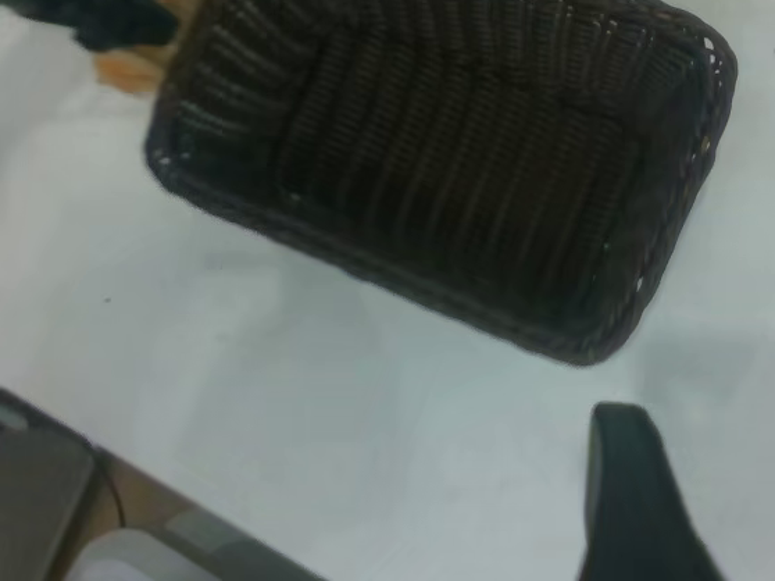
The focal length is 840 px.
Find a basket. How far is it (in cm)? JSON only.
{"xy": [474, 123], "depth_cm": 55.9}
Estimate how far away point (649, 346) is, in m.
0.524
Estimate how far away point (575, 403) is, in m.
0.529
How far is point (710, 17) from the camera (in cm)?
54.5
